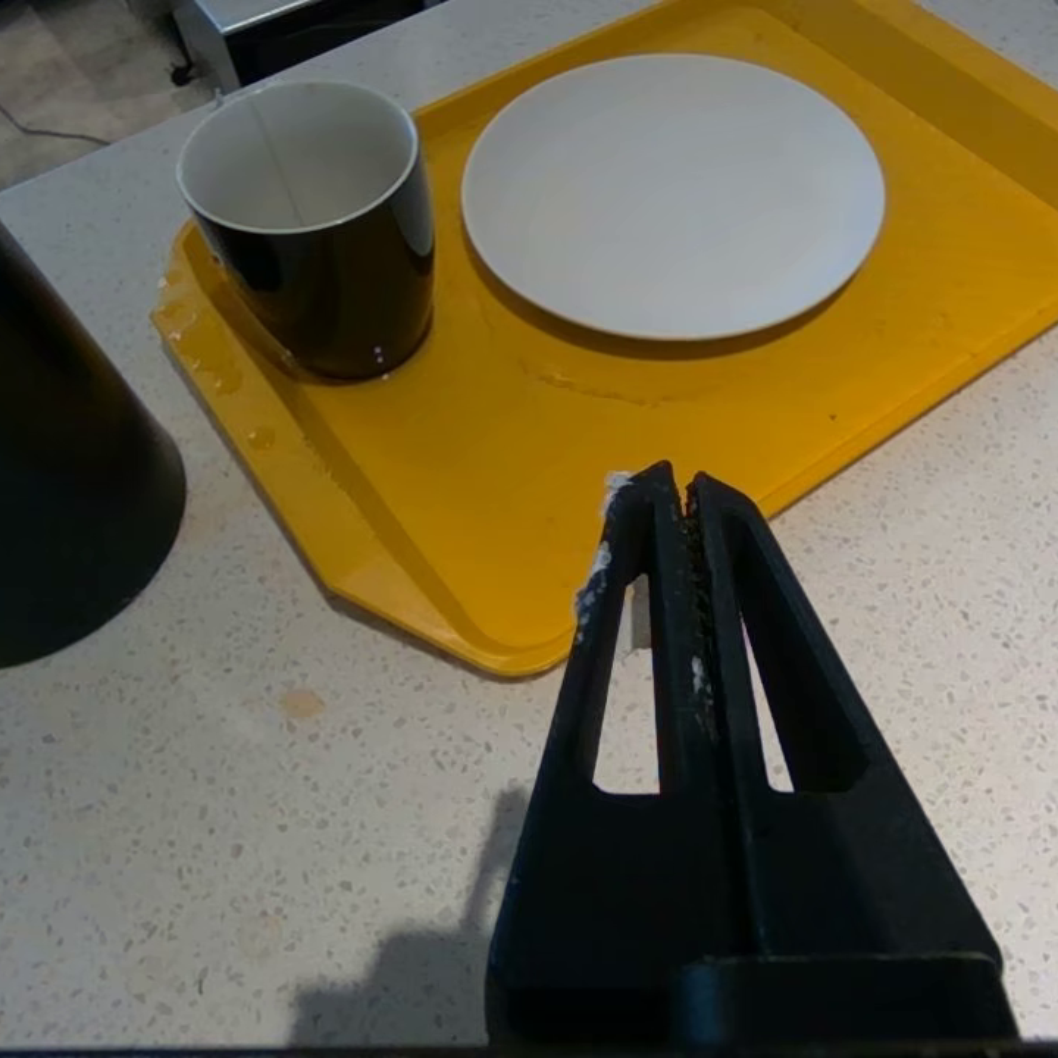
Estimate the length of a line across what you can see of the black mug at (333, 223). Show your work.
Real span ≈ 8.1 cm
Endpoints: (230, 273), (427, 178)
Apparent span = √((427 − 230)² + (273 − 178)²) = 219 px
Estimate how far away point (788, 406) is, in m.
0.416
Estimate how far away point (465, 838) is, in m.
0.322
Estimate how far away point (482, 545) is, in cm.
38.1
